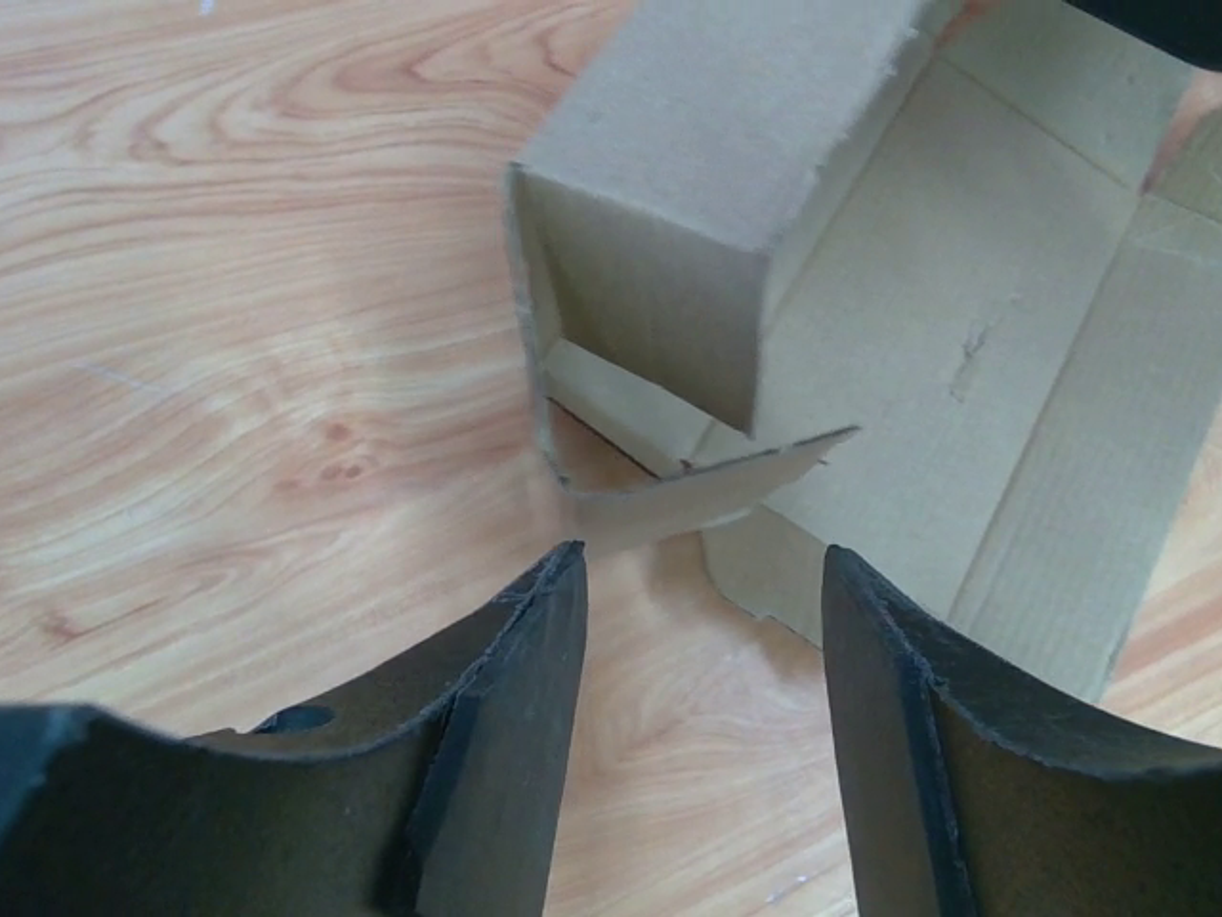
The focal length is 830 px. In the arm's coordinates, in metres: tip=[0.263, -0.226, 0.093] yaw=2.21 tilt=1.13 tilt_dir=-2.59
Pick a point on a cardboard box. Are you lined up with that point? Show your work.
Cardboard box: pixel (883, 314)
Spot straight below the gripper: (642, 595)
Gap right in the image ≈ 0.073 m
Gap up in the image ≈ 0.090 m
Image right, in the arm's axes = (cos(yaw), sin(yaw)) = (cos(2.21), sin(2.21)) = (-0.597, 0.803)
Image up, in the arm's axes = (-sin(yaw), cos(yaw)) = (-0.803, -0.597)
Move = gap right × image right + gap up × image up = 0.073 × (-0.597, 0.803) + 0.090 × (-0.803, -0.597) = (-0.116, 0.005) m
Goal = tip + move = (0.263, -0.226) + (-0.116, 0.005) = (0.147, -0.221) m
Distance to move = √((-0.116)² + 0.005²) = 0.116 m
Lined up (within 0.02 m)? 0.116 ≥ 0.02, so no
